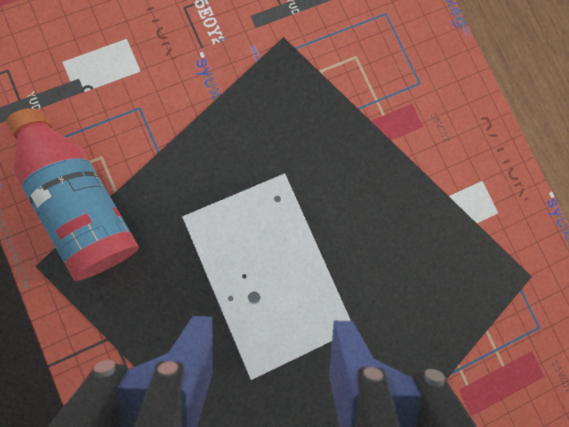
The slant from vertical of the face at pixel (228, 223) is 90 deg.
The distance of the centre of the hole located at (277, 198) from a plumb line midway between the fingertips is 8.1 centimetres.
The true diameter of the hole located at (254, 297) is 1.1 centimetres.
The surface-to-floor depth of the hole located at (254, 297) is 1.3 centimetres.
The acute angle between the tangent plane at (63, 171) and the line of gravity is 60 deg.
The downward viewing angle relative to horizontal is 82 deg.
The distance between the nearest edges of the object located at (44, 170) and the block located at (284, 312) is 4.6 centimetres.
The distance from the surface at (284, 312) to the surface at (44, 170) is 22.8 centimetres.
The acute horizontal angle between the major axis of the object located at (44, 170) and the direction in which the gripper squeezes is 57 deg.
